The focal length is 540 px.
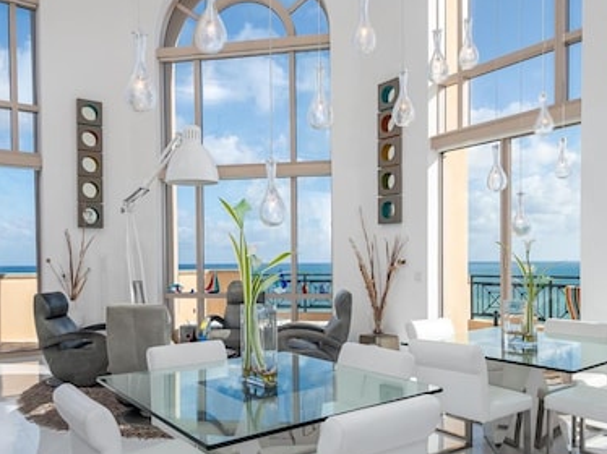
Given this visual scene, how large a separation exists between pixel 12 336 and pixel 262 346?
238 inches

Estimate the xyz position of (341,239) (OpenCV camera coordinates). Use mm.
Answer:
(513, 186, 7557)

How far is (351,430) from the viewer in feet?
5.63

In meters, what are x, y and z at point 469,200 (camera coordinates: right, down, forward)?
(2.03, -0.31, 6.84)

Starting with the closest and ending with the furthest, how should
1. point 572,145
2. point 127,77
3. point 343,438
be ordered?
point 343,438
point 572,145
point 127,77

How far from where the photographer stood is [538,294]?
13.4 ft

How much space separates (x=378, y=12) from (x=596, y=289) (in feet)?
14.8

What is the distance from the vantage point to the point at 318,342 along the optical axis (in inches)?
207

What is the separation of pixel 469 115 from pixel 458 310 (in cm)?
233

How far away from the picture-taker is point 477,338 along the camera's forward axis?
4055 mm

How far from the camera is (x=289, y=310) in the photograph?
25.9 feet

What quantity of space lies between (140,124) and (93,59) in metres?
1.09

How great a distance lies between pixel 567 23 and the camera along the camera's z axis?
5.59 meters

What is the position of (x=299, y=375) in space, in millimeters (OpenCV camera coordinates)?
(-25, 783, 2792)

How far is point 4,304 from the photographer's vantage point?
720 cm

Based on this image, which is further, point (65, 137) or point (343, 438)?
point (65, 137)

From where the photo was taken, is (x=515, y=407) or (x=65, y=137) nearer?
(x=515, y=407)

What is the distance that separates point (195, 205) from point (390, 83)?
321cm

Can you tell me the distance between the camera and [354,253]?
7.46 meters

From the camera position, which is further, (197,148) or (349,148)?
(349,148)

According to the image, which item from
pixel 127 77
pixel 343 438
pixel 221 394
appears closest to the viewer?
pixel 343 438

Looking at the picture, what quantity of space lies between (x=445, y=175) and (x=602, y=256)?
2.29m

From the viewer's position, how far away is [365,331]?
734 cm
